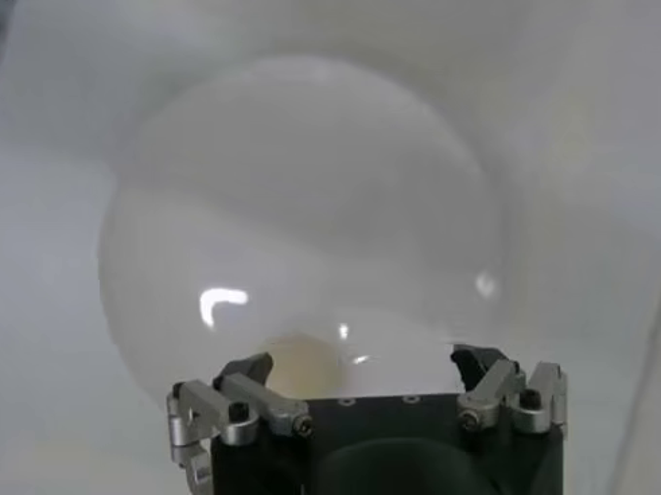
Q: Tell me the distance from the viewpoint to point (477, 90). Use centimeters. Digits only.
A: 38.0
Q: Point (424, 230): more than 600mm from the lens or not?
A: No
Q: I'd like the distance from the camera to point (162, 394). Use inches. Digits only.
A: 14.0
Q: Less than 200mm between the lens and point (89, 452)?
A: No
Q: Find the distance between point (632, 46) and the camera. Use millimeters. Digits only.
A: 391
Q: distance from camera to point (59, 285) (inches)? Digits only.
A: 13.8
